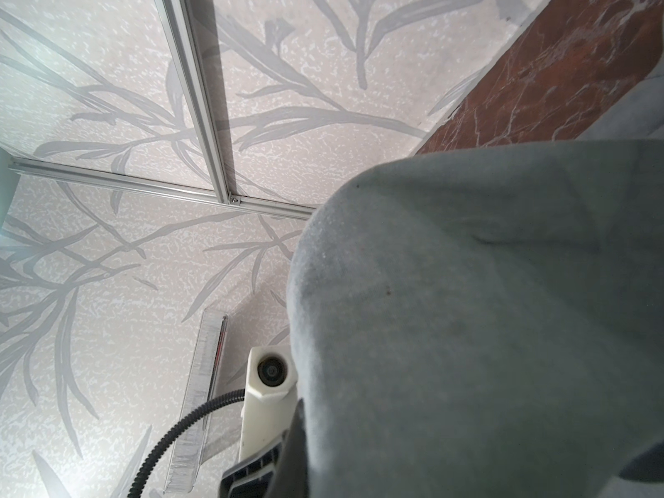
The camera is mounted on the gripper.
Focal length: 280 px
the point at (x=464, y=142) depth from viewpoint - 385 millimeters
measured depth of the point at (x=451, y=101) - 453 millimeters
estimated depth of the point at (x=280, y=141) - 577 millimeters
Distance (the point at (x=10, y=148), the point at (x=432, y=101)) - 981 millimeters
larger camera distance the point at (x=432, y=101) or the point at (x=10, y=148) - the point at (x=10, y=148)
